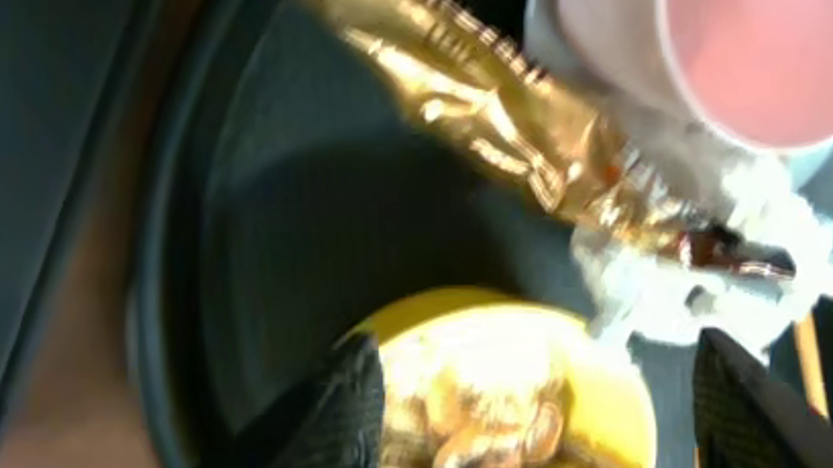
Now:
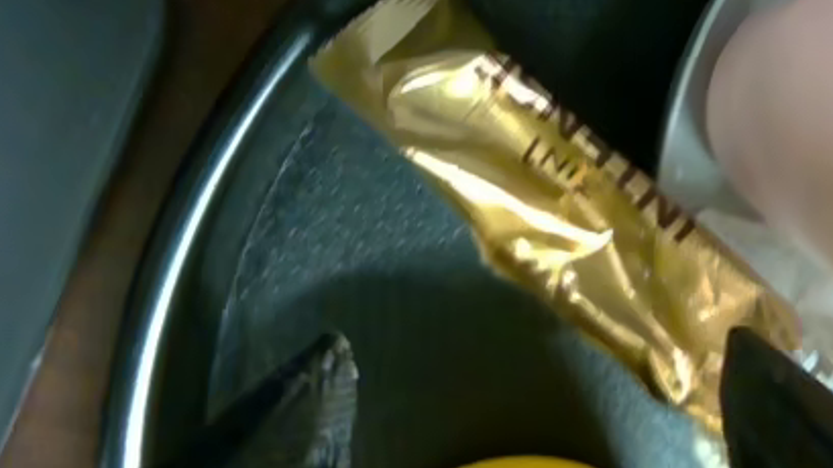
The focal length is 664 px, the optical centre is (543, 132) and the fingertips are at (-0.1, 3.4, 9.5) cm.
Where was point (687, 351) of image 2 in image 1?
[556, 170]
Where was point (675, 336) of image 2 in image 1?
[546, 161]
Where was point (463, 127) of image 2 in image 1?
[381, 17]
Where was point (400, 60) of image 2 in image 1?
out of view
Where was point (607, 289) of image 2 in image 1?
[497, 134]
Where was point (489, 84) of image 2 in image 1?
out of view
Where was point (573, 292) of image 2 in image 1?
[472, 140]
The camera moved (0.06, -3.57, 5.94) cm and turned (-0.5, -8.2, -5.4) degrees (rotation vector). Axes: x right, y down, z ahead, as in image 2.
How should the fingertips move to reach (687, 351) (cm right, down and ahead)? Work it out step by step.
Match in image 1: (556, 170)
Lens distortion: small
With the camera's turn undone = (556, 170) rotated by (0.5, 8.2, 5.4) degrees = (648, 170)
Shift in y = 170 - 351 = -181 px
Pixels from centre = 170 - 132 = 38 px
Depth = (focal length * move down - pixels from centre * move ahead) / shift = (664 * (-3.57) - 38 * 5.94) / (-181) = (-2370.48 - 225.72) / (-181) = -2596.2 / (-181) = 14.3 cm
Right of the camera = (x - centre x) * depth / focal length = (687 - 543) * 14.3 / 664 = 3.1 cm
Down from the camera = (y - centre y) * depth / focal length = (351 - 132) * 14.3 / 664 = 4.7 cm
Offset = (right, down, depth) - fingertips = (3.1, 4.7, 14.3) - (-0.1, 3.4, 9.5) = (3.2, 1.3, 4.8) cm
Would the fingertips close on that exact spot? no
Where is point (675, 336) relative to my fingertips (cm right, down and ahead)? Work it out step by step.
Match in image 1: (546, 161)
Lens distortion: small
With the camera's turn undone = (546, 161) rotated by (0.5, 8.2, 5.4) degrees = (639, 160)
Shift in y = 160 - 336 = -176 px
Pixels from centre = 160 - 132 = 28 px
Depth = (focal length * move down - pixels from centre * move ahead) / shift = (664 * (-3.57) - 28 * 5.94) / (-176) = (-2370.48 - 166.32) / (-176) = -2536.8 / (-176) = 14.4 cm
Right of the camera = (x - centre x) * depth / focal length = (675 - 543) * 14.4 / 664 = 2.9 cm
Down from the camera = (y - centre y) * depth / focal length = (336 - 132) * 14.4 / 664 = 4.4 cm
Offset = (right, down, depth) - fingertips = (2.9, 4.4, 14.4) - (-0.1, 3.4, 9.5) = (3.0, 1.0, 4.9) cm
Would the fingertips close on that exact spot? no
